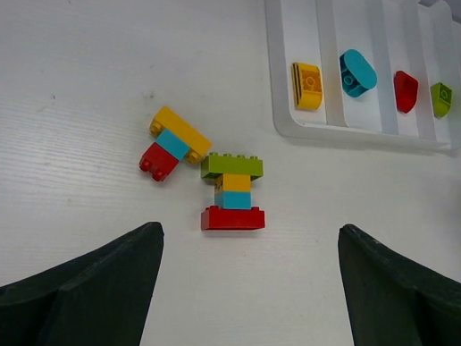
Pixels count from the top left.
Compared with the jaws, the white tray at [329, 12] is off to the right.
In the gripper's forward direction, the gap from the tips to the white tray measures 42.6 cm.
